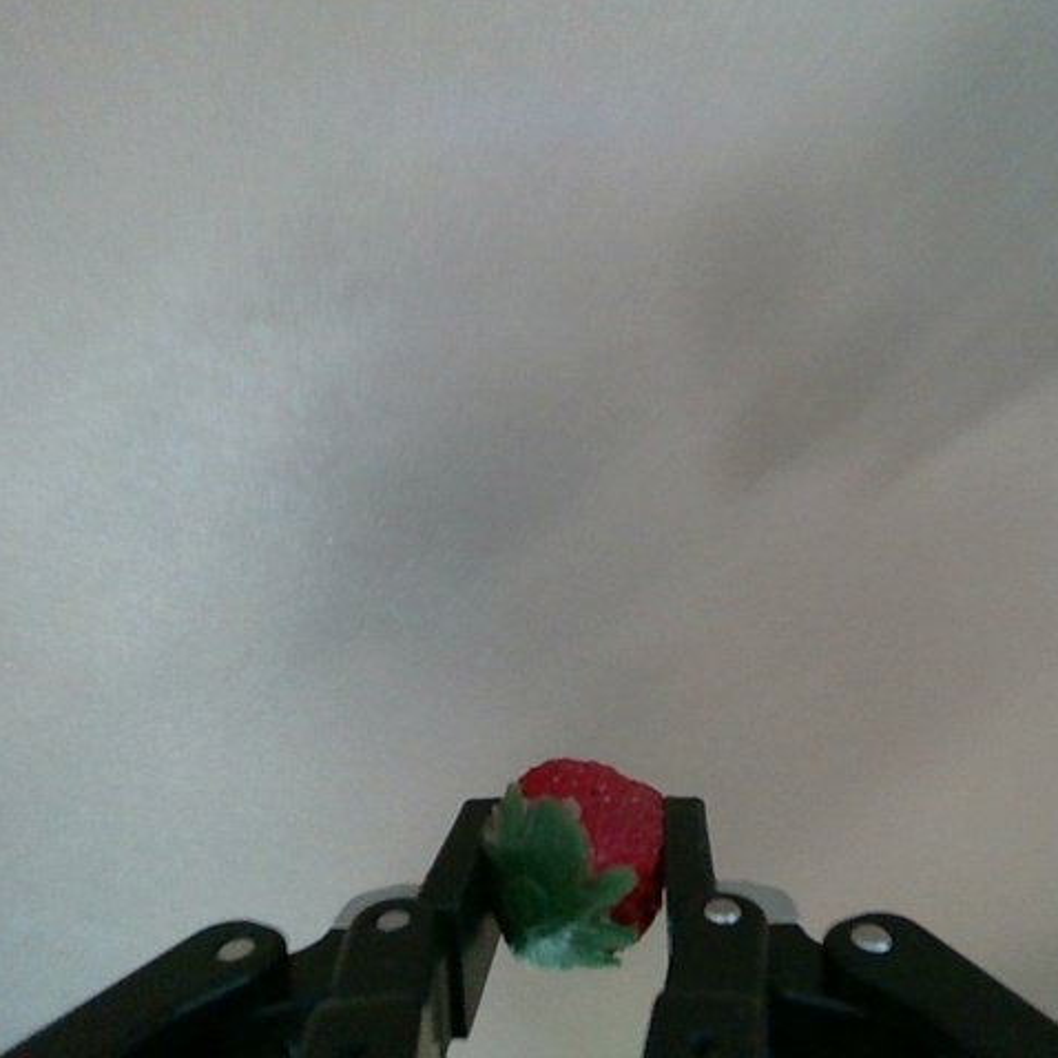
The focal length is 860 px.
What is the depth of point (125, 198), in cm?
20.5
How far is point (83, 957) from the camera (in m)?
0.353
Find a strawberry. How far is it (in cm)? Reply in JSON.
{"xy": [572, 837], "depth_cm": 12.9}
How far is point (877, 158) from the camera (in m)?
0.193
